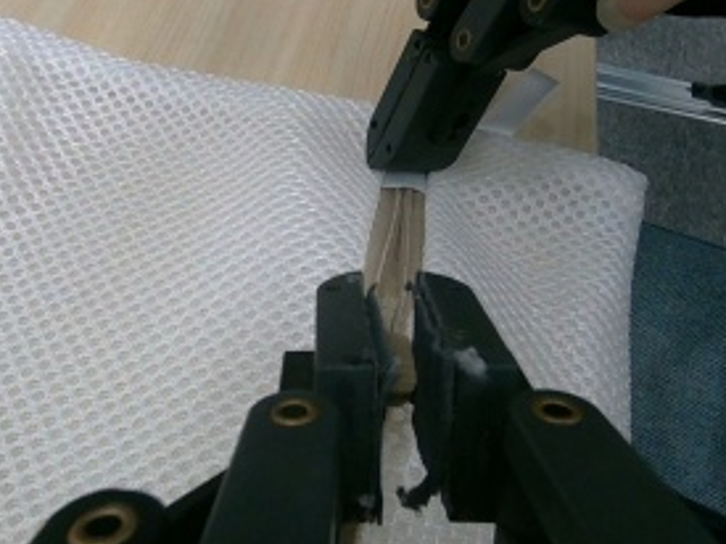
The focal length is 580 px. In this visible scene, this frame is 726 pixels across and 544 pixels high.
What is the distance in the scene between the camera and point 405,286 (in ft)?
0.498

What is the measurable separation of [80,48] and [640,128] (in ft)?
3.806

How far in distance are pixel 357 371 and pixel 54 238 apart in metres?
0.117

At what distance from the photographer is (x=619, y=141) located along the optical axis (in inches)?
43.74

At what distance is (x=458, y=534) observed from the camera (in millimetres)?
112

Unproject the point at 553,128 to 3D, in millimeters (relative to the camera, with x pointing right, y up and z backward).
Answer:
(65, 50, -200)

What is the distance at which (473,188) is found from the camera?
169mm

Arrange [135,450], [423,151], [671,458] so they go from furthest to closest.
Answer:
[671,458] → [423,151] → [135,450]

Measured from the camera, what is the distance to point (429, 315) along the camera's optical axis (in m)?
0.091

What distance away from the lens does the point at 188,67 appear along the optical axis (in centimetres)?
19.8

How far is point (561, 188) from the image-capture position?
167 millimetres

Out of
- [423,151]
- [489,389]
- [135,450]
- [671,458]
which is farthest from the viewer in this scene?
[671,458]

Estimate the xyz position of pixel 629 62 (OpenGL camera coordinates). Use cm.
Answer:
(54.9, 43.3, -120.1)

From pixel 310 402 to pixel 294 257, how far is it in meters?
0.089

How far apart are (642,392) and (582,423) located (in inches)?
6.37

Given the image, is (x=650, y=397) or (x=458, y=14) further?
(x=650, y=397)

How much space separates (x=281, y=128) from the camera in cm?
17.9

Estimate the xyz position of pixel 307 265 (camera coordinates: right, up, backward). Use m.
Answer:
(-0.015, 0.002, -0.156)

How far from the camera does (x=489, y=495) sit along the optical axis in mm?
76

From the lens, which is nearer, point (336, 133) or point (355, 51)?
point (336, 133)

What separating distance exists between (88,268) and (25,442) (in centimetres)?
4.7

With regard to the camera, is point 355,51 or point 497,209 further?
point 355,51
